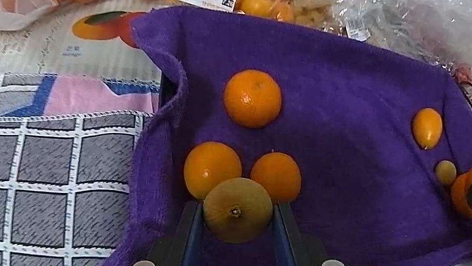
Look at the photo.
Query: Reading the scene left to right like a line of text, which comes first, the small yellow fruit at pixel (x=428, y=122) or the small round brownish-green fruit at pixel (x=237, y=208)?
Result: the small round brownish-green fruit
Query: From the middle of the image, which direction, left or right, should a sideways sweep go so that it meets the small yellow fruit at pixel (x=428, y=122) on its way to the border?
Result: right
Query: If the photo were rotated 90 degrees clockwise, which would be further left: the small round brownish-green fruit at pixel (x=237, y=208) or the small yellow fruit at pixel (x=428, y=122)?
Result: the small round brownish-green fruit
Query: Scanning this photo from top to bottom, which of the small round brownish-green fruit at pixel (x=237, y=208) or the small yellow fruit at pixel (x=428, y=122) do you reach last?
Result: the small round brownish-green fruit
Query: Is a right pan the correct fix for the purple terry towel at pixel (x=373, y=199) being off-centre?
Result: yes
Query: A card covers exactly one half of the image, right or left. Which half must it be if the part of the purple terry towel at pixel (x=373, y=199) is showing?
Result: left
